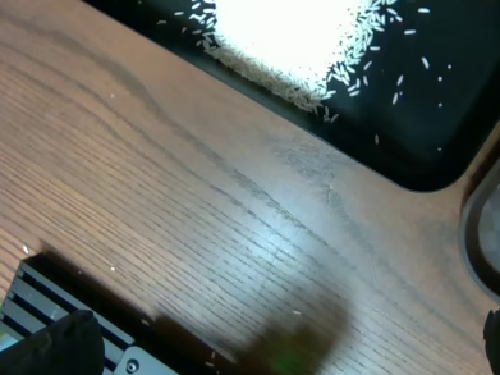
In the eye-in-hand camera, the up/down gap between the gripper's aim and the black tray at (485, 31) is 0.047 m up.
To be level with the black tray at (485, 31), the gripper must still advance 0.187 m.
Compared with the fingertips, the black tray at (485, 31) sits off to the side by 0.114 m to the right.
